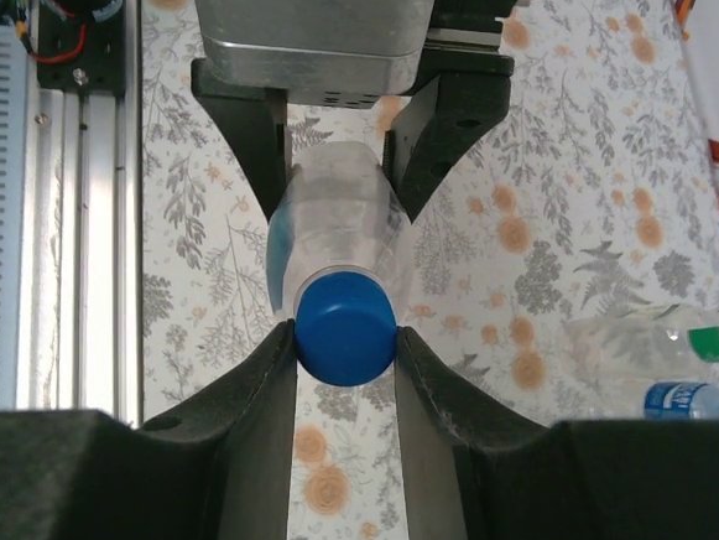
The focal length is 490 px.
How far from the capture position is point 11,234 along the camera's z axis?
0.396m

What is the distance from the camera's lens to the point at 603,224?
0.579 metres

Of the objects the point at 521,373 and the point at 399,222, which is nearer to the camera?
the point at 399,222

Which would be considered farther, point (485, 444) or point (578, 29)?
point (578, 29)

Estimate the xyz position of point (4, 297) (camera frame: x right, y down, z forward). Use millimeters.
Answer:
(-286, 22, 384)

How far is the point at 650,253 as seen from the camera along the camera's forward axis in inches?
23.26

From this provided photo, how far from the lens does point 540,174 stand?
0.568 meters

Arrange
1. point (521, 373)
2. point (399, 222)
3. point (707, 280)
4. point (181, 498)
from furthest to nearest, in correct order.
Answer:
point (707, 280) → point (521, 373) → point (399, 222) → point (181, 498)

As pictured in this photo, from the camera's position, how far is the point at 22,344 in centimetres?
38.1

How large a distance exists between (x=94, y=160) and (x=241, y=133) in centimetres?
33.7

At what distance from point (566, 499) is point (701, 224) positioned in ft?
2.387

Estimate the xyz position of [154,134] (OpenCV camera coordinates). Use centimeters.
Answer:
(-19.0, -12.6, 44.8)

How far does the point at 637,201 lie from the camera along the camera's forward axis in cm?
60.4

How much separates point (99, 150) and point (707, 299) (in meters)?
0.701

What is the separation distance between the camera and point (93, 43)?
43.9 cm

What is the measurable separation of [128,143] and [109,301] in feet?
0.480

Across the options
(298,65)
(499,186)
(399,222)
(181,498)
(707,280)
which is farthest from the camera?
(707,280)

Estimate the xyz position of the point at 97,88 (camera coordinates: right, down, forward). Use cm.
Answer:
(-23.7, -16.4, 43.4)

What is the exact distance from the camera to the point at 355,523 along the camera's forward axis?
42.5 cm

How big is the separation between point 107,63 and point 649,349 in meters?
0.551

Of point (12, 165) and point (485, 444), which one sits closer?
point (485, 444)

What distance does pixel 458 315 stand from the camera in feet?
1.634

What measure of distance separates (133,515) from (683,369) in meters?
0.465
